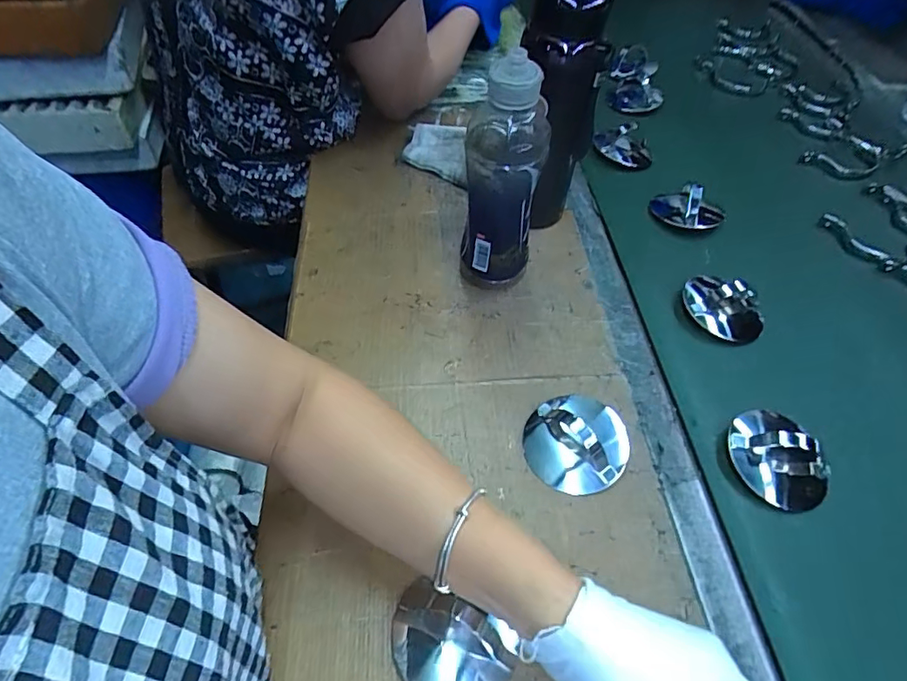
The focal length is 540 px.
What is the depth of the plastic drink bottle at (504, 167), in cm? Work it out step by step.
Opposite edges: (511, 49), (501, 286)
Physical size: about 21.5 cm
Size in pixels = sqrt((511 - 501)^2 + (286 - 49)^2) = 237 px
Depth = focal length * physical size / size in pixels = 540 * 21.5 / 237 = 49.0 cm
